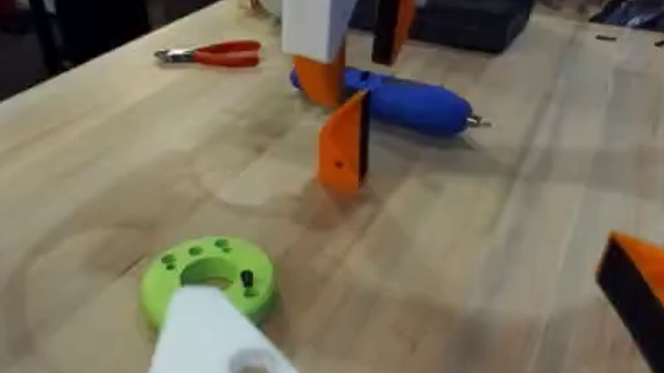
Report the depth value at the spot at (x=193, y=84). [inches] 28.0in
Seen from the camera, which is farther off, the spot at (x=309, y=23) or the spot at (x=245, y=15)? the spot at (x=245, y=15)
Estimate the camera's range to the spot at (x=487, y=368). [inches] 14.1in
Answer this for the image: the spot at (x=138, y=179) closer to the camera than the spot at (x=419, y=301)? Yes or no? no
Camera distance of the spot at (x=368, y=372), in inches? 14.0in
